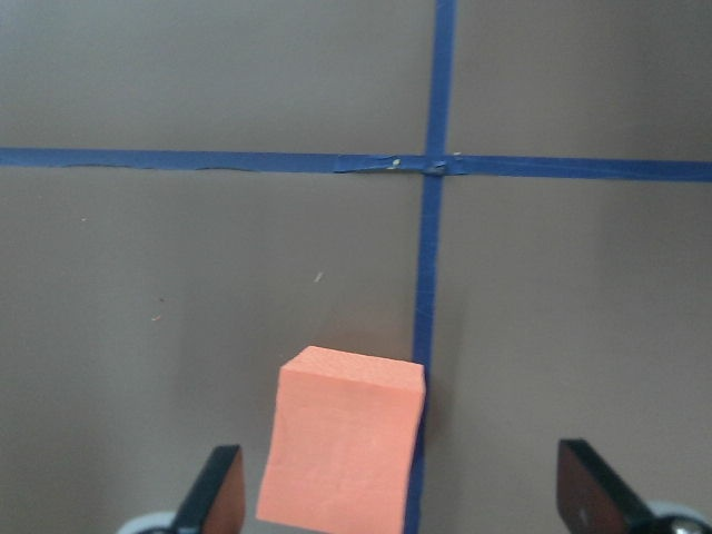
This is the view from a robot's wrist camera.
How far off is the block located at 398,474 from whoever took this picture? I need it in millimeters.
204 mm
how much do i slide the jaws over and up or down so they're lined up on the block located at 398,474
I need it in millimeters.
4 mm right / 28 mm down
